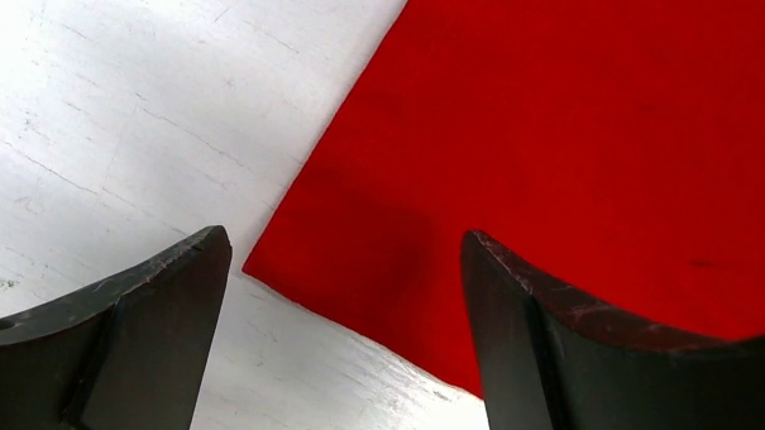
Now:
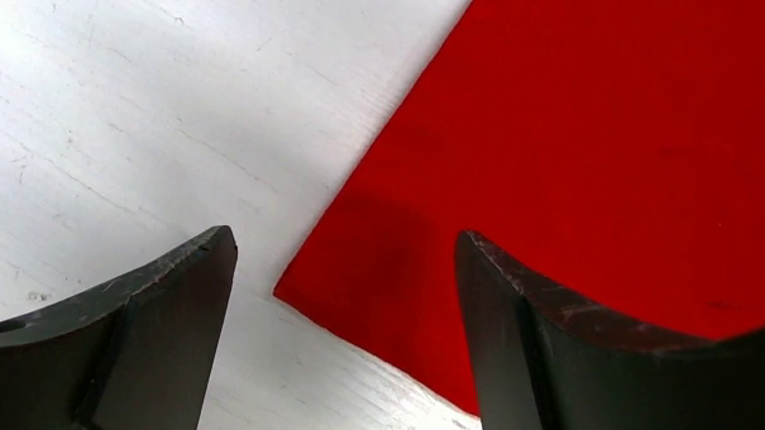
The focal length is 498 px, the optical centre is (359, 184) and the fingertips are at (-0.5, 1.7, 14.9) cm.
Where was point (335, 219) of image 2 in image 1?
[304, 191]
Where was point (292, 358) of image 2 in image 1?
[266, 335]
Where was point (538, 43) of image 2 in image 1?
[506, 0]
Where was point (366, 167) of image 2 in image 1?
[332, 136]
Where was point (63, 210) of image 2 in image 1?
[25, 194]
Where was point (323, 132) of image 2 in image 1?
[287, 101]
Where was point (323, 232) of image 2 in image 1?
[291, 204]
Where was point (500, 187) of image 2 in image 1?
[473, 152]
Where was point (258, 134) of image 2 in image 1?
[220, 107]
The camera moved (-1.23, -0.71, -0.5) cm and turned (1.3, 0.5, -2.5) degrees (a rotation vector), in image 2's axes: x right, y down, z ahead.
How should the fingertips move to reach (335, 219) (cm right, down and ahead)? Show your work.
Match in image 1: (304, 191)
Lens distortion: small
Corrected for the turn = (304, 191) rotated by (-1.3, -0.5, 2.5) degrees = (299, 200)
Shift in x = 299 - 335 = -36 px
Pixels from centre = 299 - 359 = -60 px
Depth = (focal length × move right - pixels from centre × move ahead) / shift = (498 × (-1.23) - (-60) × (-0.5)) / (-36) = (-612.54 - 30) / (-36) = -642.54 / (-36) = 17.8 cm
Right of the camera = (x - centre x) × depth / focal length = (335 - 359) × 17.8 / 498 = -0.9 cm
Down from the camera = (y - centre y) × depth / focal length = (219 - 184) × 17.8 / 498 = 1.3 cm
From the fingertips = (right, down, depth) - fingertips = (-0.9, 1.3, 17.8) - (-0.5, 1.7, 14.9) = (-0.4, -0.4, 2.9) cm
Between the fingers? no
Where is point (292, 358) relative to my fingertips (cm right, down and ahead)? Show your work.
Match in image 1: (266, 335)
Lens distortion: small
Corrected for the turn = (266, 335) rotated by (-1.3, -0.5, 2.5) degrees = (254, 343)
Shift in x = 254 - 292 = -38 px
Pixels from centre = 254 - 359 = -105 px
Depth = (focal length × move right - pixels from centre × move ahead) / shift = (498 × (-1.23) - (-105) × (-0.5)) / (-38) = (-612.54 - 52.5) / (-38) = -665.04 / (-38) = 17.5 cm
Right of the camera = (x - centre x) × depth / focal length = (292 - 359) × 17.5 / 498 = -2.4 cm
Down from the camera = (y - centre y) × depth / focal length = (358 - 184) × 17.5 / 498 = 6.1 cm
From the fingertips = (right, down, depth) - fingertips = (-2.4, 6.1, 17.5) - (-0.5, 1.7, 14.9) = (-1.9, 4.4, 2.6) cm
Between the fingers? no
